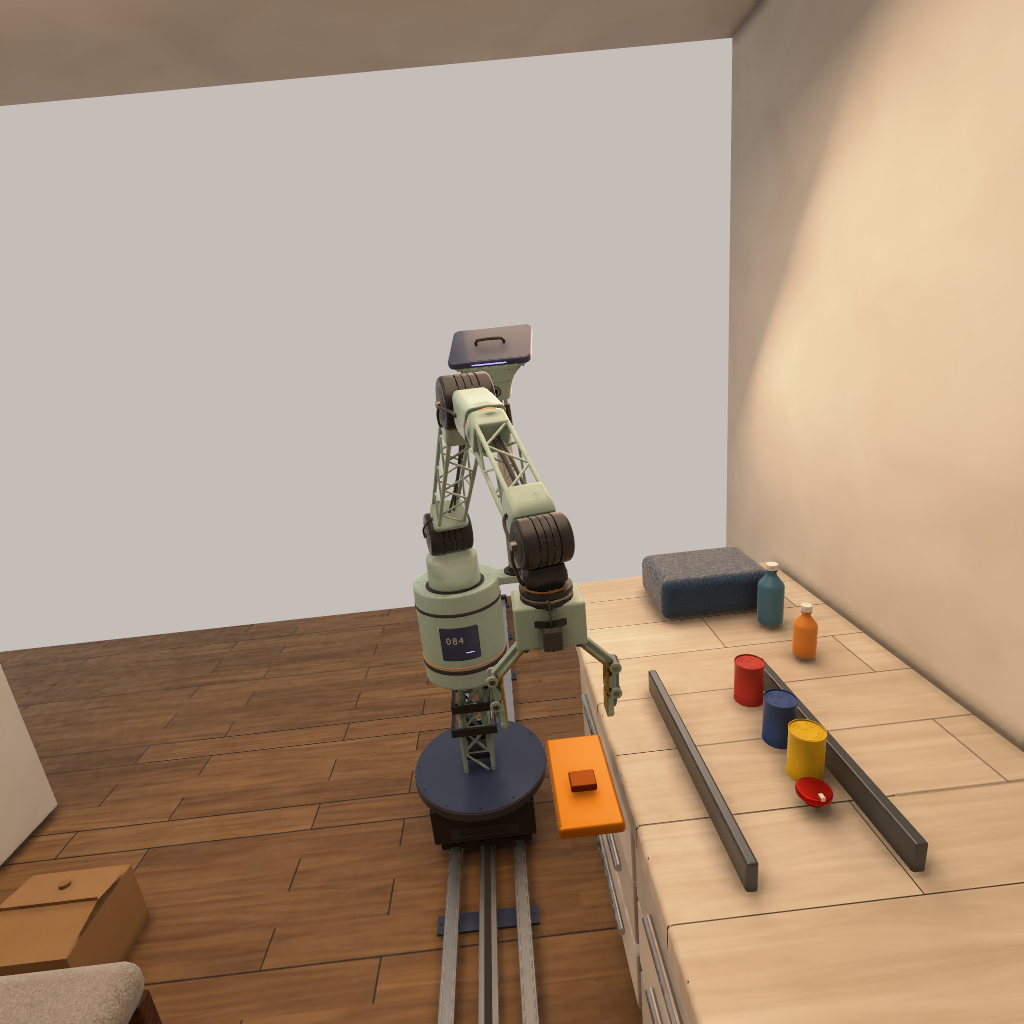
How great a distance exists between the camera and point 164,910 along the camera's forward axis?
191.6cm

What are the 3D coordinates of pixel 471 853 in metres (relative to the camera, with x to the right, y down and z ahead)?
(-0.146, 1.234, 2.014)

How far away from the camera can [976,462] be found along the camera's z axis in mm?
1132

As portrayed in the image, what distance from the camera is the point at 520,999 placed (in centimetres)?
154.9

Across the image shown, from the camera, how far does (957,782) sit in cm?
102.4

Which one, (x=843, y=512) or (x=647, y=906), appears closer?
(x=647, y=906)

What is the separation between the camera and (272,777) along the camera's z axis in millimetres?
2491

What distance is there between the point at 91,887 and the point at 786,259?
9.620ft

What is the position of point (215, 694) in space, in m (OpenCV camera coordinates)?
(-1.696, 1.044, 3.187)

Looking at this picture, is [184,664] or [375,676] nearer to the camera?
[375,676]

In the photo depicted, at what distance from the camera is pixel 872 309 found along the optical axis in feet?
4.542

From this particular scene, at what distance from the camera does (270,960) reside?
1718 millimetres

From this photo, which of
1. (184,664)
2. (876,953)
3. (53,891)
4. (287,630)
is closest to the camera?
(876,953)

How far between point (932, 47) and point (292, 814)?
9.897 ft

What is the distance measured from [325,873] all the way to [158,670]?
2203mm

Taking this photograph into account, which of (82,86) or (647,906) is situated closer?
(647,906)

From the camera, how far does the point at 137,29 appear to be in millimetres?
1555

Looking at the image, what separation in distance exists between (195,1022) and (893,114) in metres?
2.935

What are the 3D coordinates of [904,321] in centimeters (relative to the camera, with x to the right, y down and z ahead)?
(90.5, -43.9, 128.4)

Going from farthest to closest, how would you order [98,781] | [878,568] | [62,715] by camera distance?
[62,715], [98,781], [878,568]

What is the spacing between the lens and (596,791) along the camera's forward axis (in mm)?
1053

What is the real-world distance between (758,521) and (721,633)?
2.302 ft

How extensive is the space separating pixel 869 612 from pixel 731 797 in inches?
30.99
